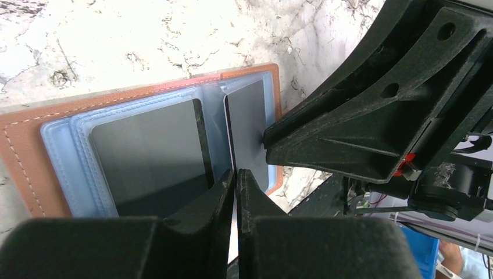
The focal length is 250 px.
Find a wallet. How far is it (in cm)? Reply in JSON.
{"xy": [115, 154], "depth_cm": 10.9}
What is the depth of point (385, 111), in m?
0.144
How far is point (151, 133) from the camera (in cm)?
12.0
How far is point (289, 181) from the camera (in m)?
0.239
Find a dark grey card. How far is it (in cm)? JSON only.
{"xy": [149, 145], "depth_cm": 12.1}
